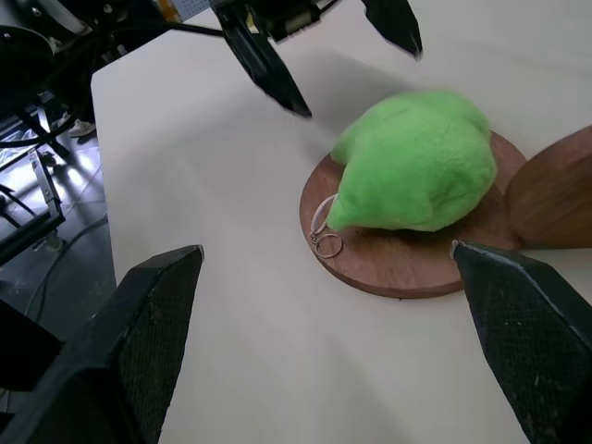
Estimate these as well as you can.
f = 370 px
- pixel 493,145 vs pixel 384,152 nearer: pixel 384,152
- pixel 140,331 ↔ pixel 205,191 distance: 251 millimeters
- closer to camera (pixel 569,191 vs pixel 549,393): pixel 549,393
